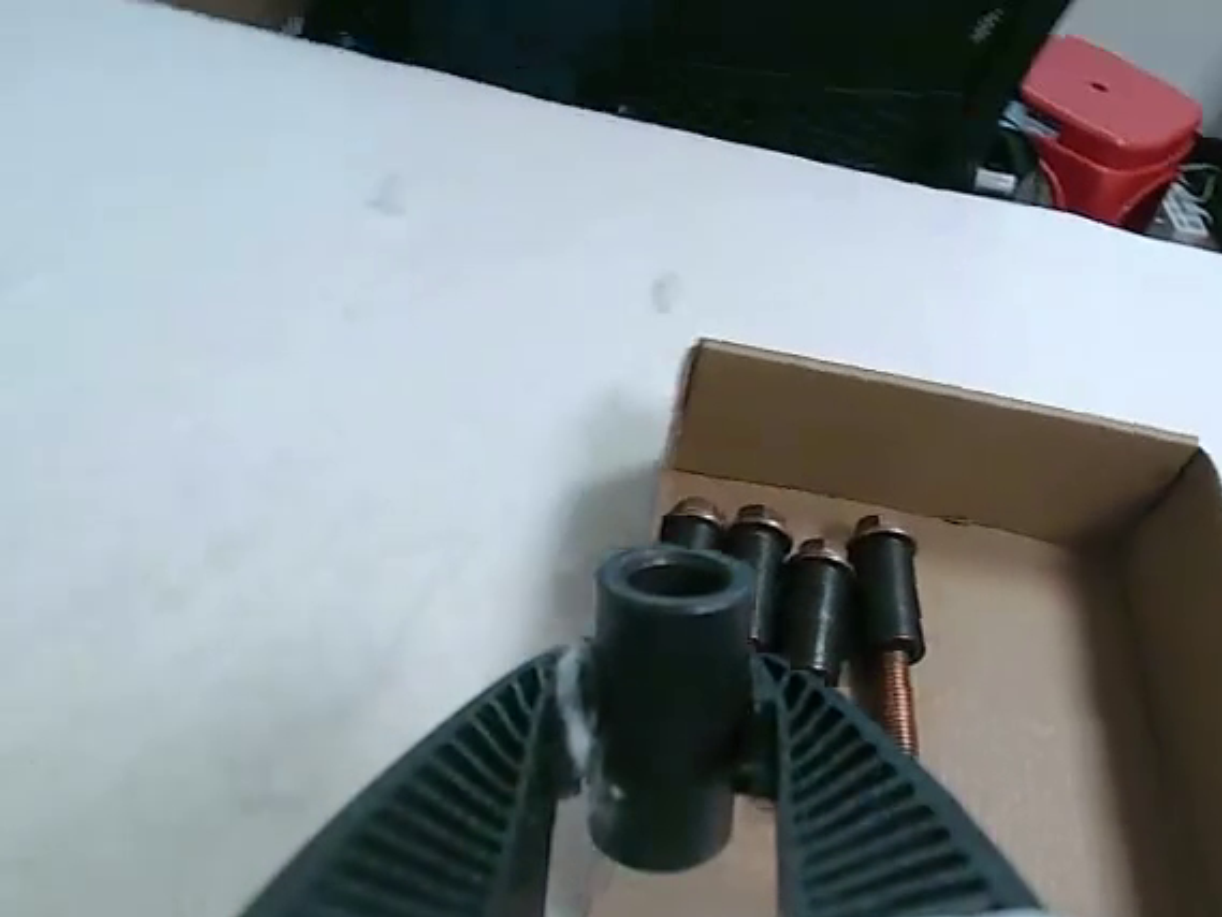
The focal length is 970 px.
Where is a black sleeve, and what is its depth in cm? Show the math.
Location: (668, 744)
Edge pixels: (657, 872), (669, 546)
Apparent span = √((669 − 657)² + (872 − 546)²) = 326 px
Real span ≈ 4.3 cm
Depth = focal length × real span ÷ apparent span = 970 × 4.3 ÷ 326 = 12.8 cm
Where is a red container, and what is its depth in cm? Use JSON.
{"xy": [1109, 121], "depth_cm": 132.0}
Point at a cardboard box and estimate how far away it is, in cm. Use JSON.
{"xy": [1169, 505], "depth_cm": 29.9}
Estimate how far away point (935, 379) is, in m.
0.369
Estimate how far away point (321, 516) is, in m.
0.278
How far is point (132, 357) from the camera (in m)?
0.306
